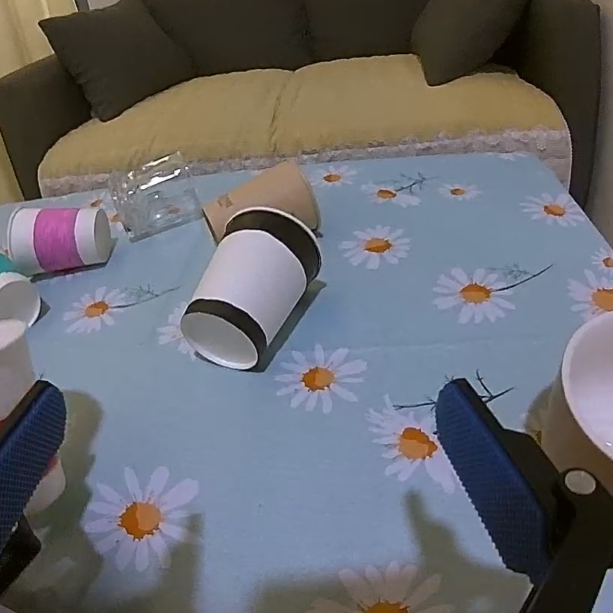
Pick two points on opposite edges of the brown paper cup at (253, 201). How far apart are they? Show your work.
Actual span ≈ 9.3 cm
Edge pixels: (203, 207), (313, 194)
Span in pixels = √((313 − 203)² + (207 − 194)²) = 111 px
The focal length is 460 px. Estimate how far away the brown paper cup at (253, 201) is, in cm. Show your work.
Distance = focal length × actual span ÷ span in pixels = 460 × 9.3 ÷ 111 = 38.5 cm
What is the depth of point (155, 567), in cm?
18.5
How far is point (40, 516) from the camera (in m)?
0.22
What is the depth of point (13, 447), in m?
0.08
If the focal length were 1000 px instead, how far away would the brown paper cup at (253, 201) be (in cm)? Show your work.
Distance = focal length × actual span ÷ span in pixels = 1000 × 9.3 ÷ 111 = 83.8 cm
